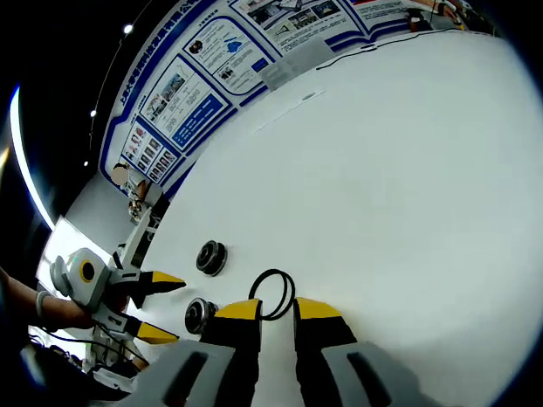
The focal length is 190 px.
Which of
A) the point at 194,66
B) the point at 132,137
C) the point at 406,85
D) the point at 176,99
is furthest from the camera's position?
the point at 132,137

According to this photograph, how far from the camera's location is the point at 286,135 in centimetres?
32.9

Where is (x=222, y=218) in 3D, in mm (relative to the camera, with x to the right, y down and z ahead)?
(-78, 24, 283)

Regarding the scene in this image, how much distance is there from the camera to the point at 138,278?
0.188m

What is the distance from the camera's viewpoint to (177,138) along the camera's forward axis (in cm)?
246.3

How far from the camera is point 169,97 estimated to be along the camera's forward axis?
6.399 feet

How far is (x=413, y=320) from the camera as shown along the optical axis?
6.2 centimetres

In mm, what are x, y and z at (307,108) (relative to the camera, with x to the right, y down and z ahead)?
(77, -208, 361)

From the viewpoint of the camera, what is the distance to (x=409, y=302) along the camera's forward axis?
0.231ft

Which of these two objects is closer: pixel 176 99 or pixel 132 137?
pixel 176 99

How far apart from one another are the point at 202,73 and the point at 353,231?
8.033 ft

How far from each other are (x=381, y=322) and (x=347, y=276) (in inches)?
1.60

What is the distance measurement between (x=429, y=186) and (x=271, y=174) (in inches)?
8.16

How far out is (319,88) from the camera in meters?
0.419

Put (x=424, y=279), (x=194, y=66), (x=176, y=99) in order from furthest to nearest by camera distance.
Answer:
(x=176, y=99), (x=194, y=66), (x=424, y=279)

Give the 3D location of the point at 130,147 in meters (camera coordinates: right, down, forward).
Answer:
(-2.587, -1.064, 2.551)

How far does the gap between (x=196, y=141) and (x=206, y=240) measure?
2.645m

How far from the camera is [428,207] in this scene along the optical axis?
0.094 metres

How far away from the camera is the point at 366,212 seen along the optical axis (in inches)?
5.07

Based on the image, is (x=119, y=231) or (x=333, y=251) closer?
(x=333, y=251)

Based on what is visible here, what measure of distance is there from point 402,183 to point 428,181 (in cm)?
2.3

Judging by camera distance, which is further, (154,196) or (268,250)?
(154,196)

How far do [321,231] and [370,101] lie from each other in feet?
0.737
